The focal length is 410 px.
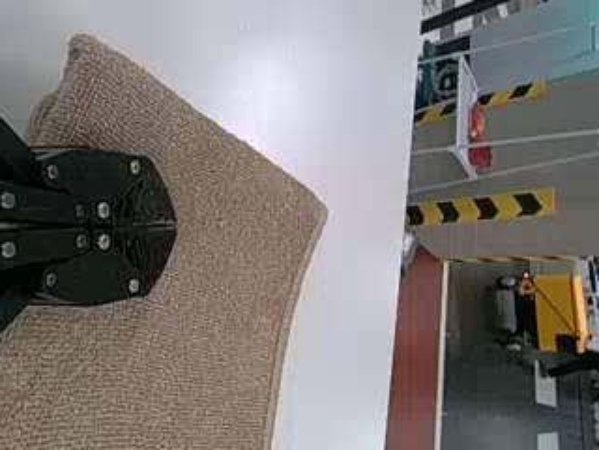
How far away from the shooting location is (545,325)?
3.88 m

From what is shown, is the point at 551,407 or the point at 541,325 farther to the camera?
the point at 551,407

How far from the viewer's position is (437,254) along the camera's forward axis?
2.69 m

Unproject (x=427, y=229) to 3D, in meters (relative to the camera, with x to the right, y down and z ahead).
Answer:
(0.734, 0.026, 2.306)

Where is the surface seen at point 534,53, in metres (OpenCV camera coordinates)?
(1.250, -0.913, 2.105)

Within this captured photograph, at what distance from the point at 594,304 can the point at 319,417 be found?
964.7 centimetres

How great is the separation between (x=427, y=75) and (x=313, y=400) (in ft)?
8.56

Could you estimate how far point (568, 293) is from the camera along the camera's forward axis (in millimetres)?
3804

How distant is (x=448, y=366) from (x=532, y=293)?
167.3 centimetres

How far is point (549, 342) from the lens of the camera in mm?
3852

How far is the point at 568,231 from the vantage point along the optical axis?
201.5 cm

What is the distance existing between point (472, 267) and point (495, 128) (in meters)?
1.87

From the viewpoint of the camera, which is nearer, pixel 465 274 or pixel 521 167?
pixel 521 167

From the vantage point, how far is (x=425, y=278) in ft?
8.96

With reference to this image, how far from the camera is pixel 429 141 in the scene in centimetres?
230.1

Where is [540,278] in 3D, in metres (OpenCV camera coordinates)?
(2.392, 0.530, 3.951)

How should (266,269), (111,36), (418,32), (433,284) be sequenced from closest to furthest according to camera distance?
(111,36)
(266,269)
(418,32)
(433,284)

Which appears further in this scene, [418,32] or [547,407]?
[547,407]

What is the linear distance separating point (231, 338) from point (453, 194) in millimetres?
2054

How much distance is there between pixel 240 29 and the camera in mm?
276

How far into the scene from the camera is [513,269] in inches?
190.84

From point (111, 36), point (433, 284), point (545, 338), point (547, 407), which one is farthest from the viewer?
point (547, 407)

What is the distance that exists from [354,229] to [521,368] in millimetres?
5408
